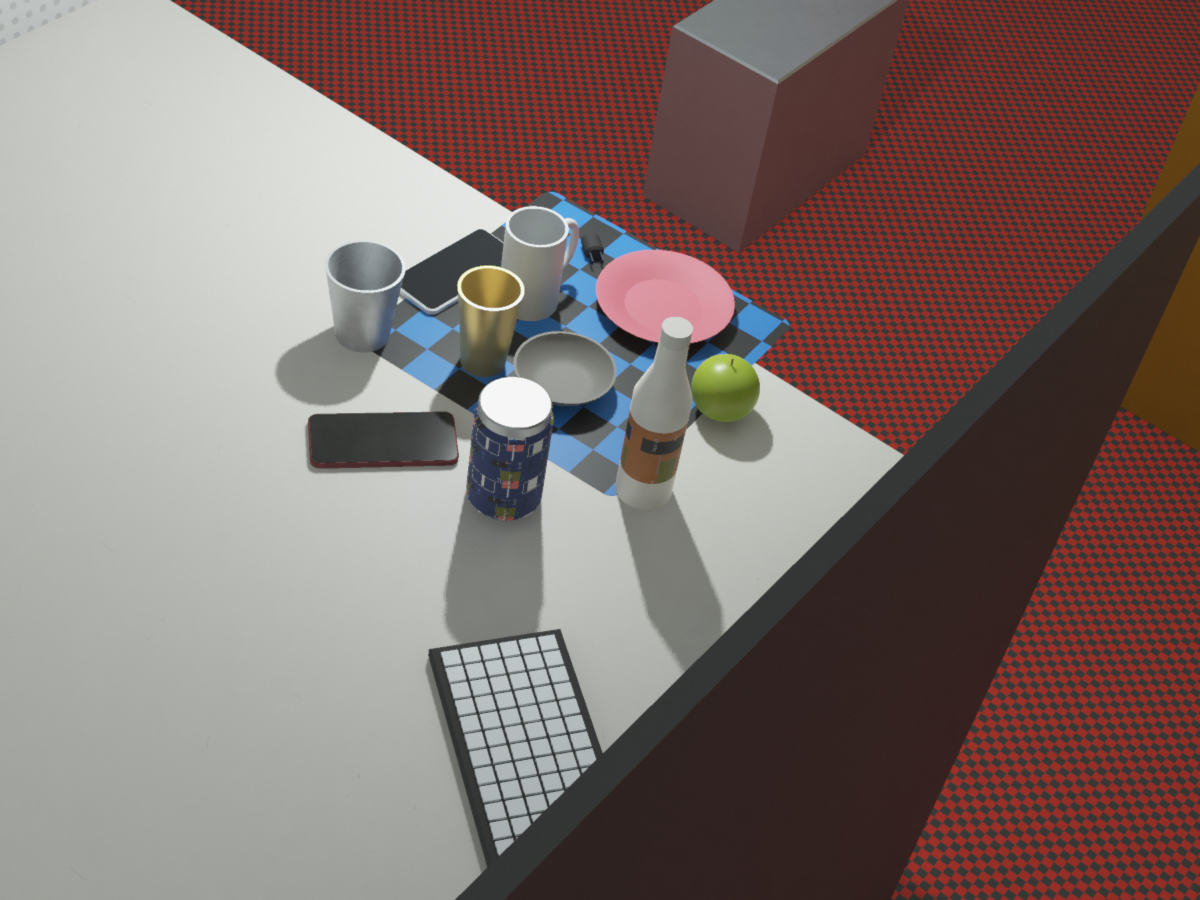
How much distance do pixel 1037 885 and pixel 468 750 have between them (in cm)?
121.6

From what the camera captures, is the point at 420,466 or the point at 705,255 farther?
the point at 705,255

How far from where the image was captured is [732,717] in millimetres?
1206

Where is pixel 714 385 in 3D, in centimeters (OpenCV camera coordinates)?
(12.3, -6.9, 197.0)

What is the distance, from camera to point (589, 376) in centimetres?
203.3

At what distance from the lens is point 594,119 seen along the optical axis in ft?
12.09

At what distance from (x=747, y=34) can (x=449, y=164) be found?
640mm

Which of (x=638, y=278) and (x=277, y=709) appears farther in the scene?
(x=638, y=278)

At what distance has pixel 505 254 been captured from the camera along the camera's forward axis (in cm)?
204.6

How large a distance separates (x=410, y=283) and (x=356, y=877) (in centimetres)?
76.1

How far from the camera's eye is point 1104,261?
1.47 metres

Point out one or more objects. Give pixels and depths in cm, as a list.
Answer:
- plate (664, 294): 214.5 cm
- jar (509, 448): 179.4 cm

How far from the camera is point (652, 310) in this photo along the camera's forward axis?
2.12m

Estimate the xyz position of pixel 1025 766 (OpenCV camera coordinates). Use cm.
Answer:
(62.8, 46.7, 271.4)

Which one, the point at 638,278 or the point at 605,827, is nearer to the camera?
the point at 605,827

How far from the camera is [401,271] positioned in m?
1.98

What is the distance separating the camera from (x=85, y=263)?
6.774ft

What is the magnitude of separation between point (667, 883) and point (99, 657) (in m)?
0.65
